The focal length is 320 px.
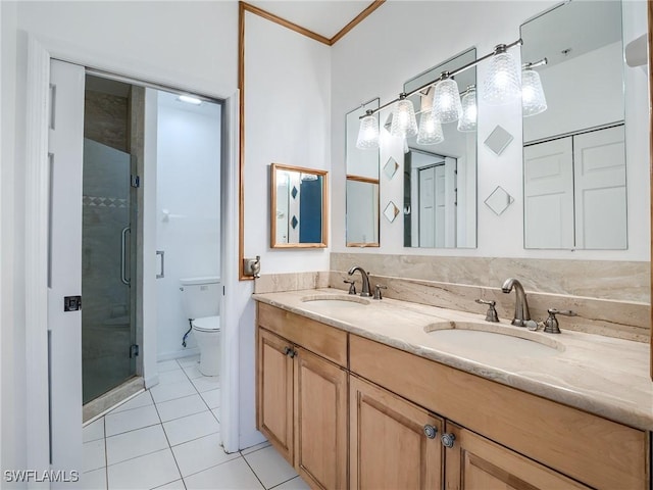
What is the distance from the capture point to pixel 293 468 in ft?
5.12

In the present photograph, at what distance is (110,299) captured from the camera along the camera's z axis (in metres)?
2.54

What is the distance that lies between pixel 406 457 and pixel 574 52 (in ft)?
4.90

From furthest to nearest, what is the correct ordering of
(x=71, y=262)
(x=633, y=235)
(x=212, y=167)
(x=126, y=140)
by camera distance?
(x=212, y=167), (x=126, y=140), (x=71, y=262), (x=633, y=235)

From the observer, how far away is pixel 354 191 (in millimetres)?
2107

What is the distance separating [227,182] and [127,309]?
1.59 metres

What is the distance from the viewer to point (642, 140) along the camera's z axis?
1.01 metres

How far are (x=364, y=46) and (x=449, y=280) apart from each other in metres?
1.55

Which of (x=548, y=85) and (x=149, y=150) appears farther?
(x=149, y=150)

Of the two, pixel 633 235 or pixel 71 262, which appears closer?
pixel 633 235

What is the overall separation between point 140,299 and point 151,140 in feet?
4.29

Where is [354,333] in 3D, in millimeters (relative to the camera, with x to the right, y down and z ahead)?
(103, 324, 1188)

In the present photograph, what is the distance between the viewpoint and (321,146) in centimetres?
226

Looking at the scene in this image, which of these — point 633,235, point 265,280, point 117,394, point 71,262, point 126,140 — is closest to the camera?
point 633,235

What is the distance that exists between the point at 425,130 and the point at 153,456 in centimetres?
227

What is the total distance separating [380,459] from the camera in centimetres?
110

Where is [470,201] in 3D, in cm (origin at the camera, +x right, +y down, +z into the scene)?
(66, -20, 147)

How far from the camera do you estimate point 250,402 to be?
1.93 metres

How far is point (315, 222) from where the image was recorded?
2.21m

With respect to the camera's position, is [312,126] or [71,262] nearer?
[71,262]

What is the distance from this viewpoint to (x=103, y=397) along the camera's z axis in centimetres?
227

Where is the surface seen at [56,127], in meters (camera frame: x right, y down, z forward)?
(-1.24, -0.54, 1.49)

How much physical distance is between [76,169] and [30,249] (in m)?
0.41
